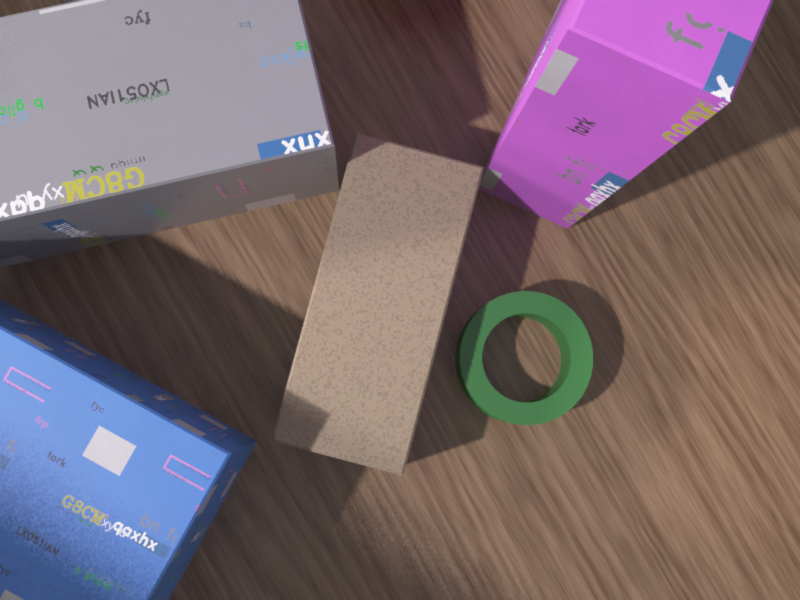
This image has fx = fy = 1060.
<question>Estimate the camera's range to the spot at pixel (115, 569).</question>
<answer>The estimated depth of the spot at pixel (115, 569) from the camera is 0.309 m.</answer>
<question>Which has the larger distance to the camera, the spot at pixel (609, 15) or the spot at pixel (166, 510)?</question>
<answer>Comparing the spot at pixel (609, 15) with the spot at pixel (166, 510), the object at greater depth is the spot at pixel (166, 510).</answer>
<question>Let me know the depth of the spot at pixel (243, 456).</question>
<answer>The depth of the spot at pixel (243, 456) is 0.368 m.</answer>
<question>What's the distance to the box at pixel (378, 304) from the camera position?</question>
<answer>Measured from the camera, the box at pixel (378, 304) is 0.357 m away.</answer>
